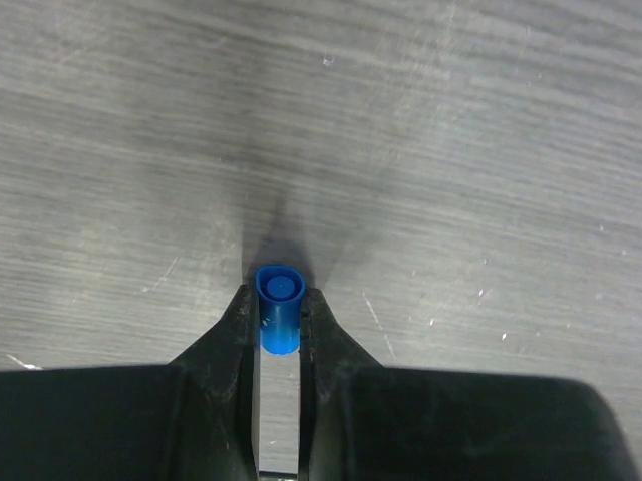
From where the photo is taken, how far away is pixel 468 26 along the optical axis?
96 millimetres

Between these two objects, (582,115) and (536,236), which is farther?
(536,236)

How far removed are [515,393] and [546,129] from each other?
101mm

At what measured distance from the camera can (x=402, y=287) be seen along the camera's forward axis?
156 mm

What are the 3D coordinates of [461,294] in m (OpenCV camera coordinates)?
(0.051, 0.020, 0.162)

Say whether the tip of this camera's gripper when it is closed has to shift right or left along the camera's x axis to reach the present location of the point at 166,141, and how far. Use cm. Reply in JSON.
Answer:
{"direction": "left", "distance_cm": 2.5}

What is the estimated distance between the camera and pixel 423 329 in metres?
0.176

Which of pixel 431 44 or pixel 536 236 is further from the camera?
pixel 536 236

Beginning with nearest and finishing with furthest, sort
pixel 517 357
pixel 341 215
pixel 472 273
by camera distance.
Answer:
pixel 341 215 < pixel 472 273 < pixel 517 357

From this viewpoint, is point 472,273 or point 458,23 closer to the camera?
point 458,23

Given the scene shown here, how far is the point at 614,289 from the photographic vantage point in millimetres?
167

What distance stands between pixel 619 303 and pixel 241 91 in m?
0.162

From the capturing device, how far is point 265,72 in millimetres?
99

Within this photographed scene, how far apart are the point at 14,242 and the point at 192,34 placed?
0.089m

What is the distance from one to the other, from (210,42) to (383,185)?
0.194ft

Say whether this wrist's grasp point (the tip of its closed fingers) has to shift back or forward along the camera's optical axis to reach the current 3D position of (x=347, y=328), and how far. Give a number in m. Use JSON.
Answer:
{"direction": "forward", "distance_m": 0.023}

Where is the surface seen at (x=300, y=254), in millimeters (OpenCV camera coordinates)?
(-7, 4, 140)

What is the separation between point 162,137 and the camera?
0.107 meters

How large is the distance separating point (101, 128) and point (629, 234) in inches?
6.37

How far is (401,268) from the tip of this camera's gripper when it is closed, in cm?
4.3

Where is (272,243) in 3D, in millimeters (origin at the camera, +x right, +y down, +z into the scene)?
(-16, 1, 136)

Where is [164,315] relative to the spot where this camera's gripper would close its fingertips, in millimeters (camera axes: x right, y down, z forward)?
(-43, 9, 9)

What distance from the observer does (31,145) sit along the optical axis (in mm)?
105

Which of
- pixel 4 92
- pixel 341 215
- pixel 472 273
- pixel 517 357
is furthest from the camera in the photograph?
pixel 517 357

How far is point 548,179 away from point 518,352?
3.75 inches

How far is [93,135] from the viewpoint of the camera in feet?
0.344

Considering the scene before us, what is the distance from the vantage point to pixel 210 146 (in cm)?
11.0
